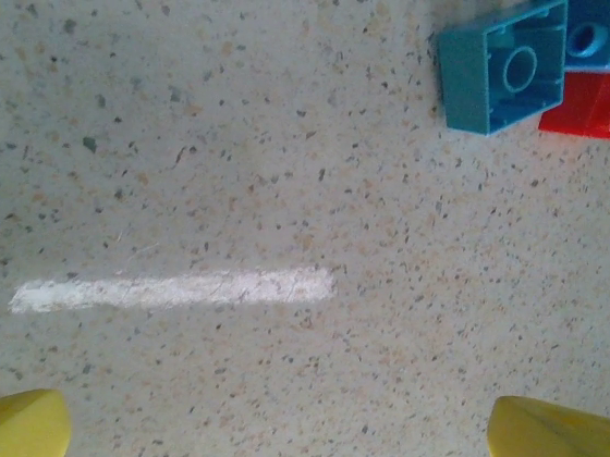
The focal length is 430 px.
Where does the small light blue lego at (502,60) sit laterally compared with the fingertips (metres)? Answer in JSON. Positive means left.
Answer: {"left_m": -0.07}
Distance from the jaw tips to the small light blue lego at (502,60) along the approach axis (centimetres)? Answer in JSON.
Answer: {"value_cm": 8}
